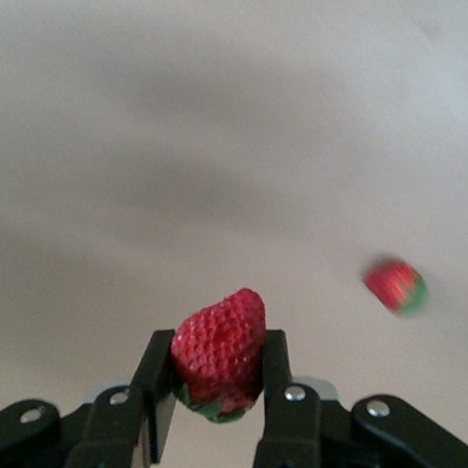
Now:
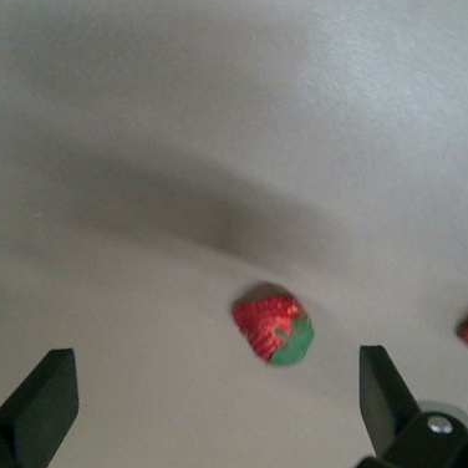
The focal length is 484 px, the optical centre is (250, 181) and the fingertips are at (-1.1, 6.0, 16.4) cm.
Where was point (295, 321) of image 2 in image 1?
[412, 282]
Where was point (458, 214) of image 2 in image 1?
out of view
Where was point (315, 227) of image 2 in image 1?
[417, 211]
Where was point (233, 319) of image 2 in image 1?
[365, 284]
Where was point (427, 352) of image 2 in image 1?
out of view
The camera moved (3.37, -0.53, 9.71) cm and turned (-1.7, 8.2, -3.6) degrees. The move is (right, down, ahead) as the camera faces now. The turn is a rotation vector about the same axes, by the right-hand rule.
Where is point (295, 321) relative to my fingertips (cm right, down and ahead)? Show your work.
Same point in image 1: (412, 282)
Lens distortion: small
With the camera's turn undone = (412, 282) rotated by (1.7, -8.2, 3.6) degrees = (331, 271)
Shift in y = 271 - 321 = -50 px
Pixels from centre = 271 - 181 = 90 px
Depth = (focal length * move down - pixels from centre * move ahead) / shift = (484 * (-0.53) - 90 * 9.71) / (-50) = (-256.52 - 873.9) / (-50) = -1130.42 / (-50) = 22.6 cm
Right of the camera = (x - centre x) * depth / focal length = (295 - 250) * 22.6 / 484 = 2.1 cm
Down from the camera = (y - centre y) * depth / focal length = (321 - 181) * 22.6 / 484 = 6.5 cm
Offset = (right, down, depth) - fingertips = (2.1, 6.5, 22.6) - (-1.1, 6.0, 16.4) = (3.2, 0.5, 6.2) cm
Between the fingers? no
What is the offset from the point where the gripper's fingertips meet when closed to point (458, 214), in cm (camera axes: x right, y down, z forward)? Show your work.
Same point in image 1: out of view, so can't triangulate
Depth by eye ~ 21.8 cm
Right of the camera = (x - centre x) * depth / focal length = (458 - 250) * 21.8 / 484 = 9.4 cm
Down from the camera = (y - centre y) * depth / focal length = (214 - 181) * 21.8 / 484 = 1.5 cm
Offset = (right, down, depth) - fingertips = (9.4, 1.5, 21.8) - (-1.1, 6.0, 16.4) = (10.5, -4.5, 5.4) cm
Between the fingers? no
